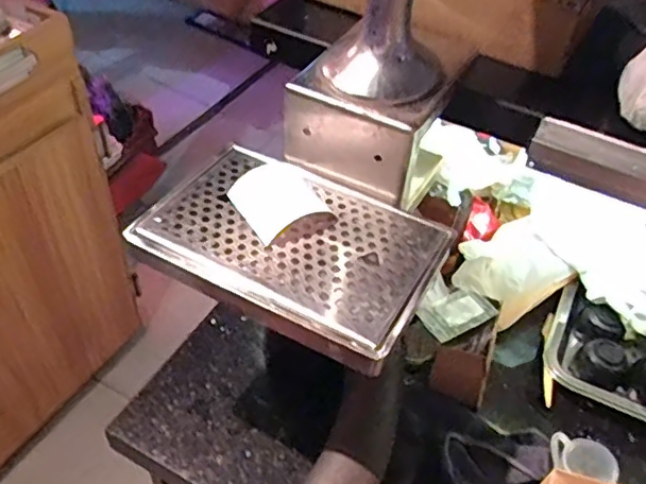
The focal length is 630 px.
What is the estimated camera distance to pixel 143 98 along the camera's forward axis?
8.820 feet

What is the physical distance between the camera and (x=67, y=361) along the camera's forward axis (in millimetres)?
1450

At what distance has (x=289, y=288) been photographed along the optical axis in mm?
517

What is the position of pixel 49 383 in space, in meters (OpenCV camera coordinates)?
(-0.620, 0.322, 1.424)

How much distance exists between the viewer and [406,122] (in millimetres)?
546

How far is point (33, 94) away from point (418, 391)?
84.6cm

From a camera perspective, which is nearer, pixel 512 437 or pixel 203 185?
pixel 203 185

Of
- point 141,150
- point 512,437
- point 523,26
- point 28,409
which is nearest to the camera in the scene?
point 523,26

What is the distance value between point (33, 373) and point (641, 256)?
121.8 cm

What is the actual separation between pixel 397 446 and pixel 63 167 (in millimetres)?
871

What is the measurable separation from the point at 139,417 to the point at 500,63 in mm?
549

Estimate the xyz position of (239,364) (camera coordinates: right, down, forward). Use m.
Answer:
(-0.101, 0.149, 0.761)

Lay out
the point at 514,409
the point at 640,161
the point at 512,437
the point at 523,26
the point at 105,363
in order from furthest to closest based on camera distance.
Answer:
the point at 105,363 > the point at 514,409 > the point at 512,437 > the point at 523,26 > the point at 640,161

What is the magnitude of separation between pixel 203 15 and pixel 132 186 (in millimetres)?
1051

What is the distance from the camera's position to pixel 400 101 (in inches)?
21.99

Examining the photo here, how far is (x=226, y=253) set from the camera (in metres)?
0.539

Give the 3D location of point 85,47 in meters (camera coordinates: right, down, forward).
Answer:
(-0.987, -0.810, 2.610)

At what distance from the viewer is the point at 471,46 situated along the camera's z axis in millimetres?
662

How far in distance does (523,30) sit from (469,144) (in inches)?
9.78

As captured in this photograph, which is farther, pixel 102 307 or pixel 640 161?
pixel 102 307

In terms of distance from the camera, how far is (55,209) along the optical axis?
123.5cm

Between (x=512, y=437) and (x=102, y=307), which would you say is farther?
(x=102, y=307)

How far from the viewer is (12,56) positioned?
1054 millimetres
